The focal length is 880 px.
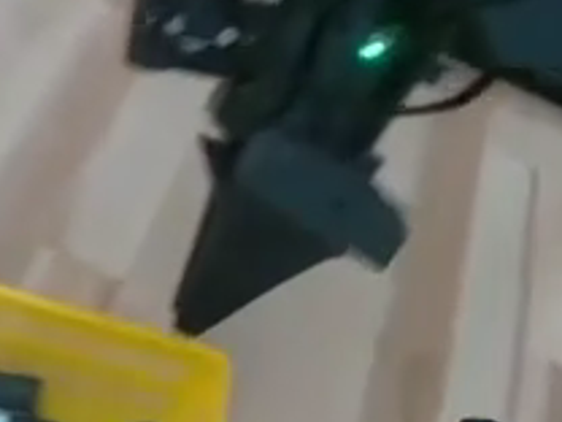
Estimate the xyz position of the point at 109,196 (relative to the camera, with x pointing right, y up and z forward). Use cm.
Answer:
(-9.4, 0.7, 47.5)

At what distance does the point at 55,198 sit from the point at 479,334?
0.815 feet

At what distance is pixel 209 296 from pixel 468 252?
23.4 centimetres

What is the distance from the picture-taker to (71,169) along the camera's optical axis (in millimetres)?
478

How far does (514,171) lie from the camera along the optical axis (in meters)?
0.604

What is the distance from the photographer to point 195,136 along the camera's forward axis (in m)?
0.522

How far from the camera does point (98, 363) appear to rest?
38.5 centimetres

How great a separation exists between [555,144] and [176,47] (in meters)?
0.395

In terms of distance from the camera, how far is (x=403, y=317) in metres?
0.491

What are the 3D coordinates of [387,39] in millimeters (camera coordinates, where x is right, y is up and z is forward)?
(38, 61, 327)

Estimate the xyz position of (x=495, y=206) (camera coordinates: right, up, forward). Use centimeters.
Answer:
(13.8, 0.1, 57.6)

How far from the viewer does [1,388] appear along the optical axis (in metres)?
0.368

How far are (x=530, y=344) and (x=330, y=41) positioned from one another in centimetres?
26.2

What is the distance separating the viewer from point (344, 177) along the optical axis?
0.282 m

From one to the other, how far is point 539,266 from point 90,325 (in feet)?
0.997

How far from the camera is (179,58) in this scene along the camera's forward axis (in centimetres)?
32.2

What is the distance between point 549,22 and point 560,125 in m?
0.410

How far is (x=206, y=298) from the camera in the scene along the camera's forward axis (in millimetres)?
357
